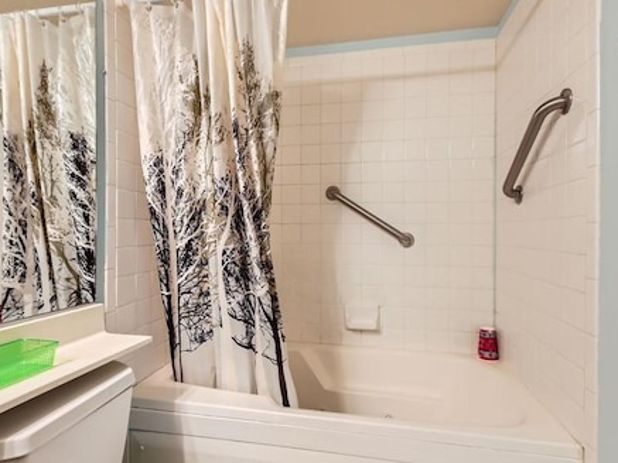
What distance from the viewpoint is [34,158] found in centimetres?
97

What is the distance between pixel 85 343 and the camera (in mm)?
1009

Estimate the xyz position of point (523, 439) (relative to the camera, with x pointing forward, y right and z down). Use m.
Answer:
(0.96, 0.58, 0.57)

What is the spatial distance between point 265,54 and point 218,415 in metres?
1.20

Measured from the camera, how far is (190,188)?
123 centimetres

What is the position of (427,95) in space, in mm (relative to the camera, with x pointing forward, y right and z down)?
(1807, 586, -674)

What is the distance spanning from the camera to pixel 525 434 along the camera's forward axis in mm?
987

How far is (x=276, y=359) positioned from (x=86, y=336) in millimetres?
605

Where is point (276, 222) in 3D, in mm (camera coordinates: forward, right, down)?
(1970, -185, -47)

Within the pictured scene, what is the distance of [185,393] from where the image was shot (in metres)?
1.18

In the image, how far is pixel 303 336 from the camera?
1.91 m

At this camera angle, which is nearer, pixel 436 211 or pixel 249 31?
pixel 249 31

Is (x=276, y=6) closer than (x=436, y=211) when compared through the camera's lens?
Yes

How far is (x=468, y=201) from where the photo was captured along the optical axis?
5.81 feet

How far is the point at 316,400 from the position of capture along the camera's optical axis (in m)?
1.73

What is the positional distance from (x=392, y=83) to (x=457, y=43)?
34cm

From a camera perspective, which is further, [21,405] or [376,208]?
[376,208]

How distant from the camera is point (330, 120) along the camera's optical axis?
1.91 m

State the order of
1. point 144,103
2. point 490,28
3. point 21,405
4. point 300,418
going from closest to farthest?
point 21,405 → point 300,418 → point 144,103 → point 490,28

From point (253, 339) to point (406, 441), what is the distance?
0.57 meters

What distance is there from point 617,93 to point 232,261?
1.13m

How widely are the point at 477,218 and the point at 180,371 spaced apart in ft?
4.93

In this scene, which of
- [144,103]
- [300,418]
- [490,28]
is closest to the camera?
[300,418]
